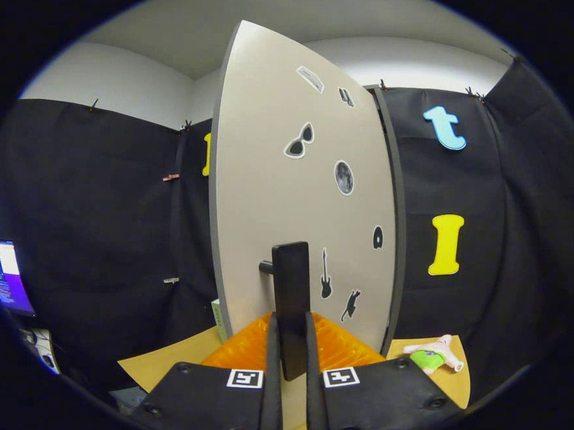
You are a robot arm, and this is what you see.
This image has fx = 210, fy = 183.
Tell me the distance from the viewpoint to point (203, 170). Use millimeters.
1108 mm or so.
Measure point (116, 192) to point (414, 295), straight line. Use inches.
Straight line: 60.5 in.
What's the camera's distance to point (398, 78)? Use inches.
Looks like 31.7 in.
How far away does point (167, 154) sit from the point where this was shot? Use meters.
Its depth is about 1.141 m.
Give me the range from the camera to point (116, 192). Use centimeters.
Depth: 82.0 cm.
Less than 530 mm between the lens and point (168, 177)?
Nope
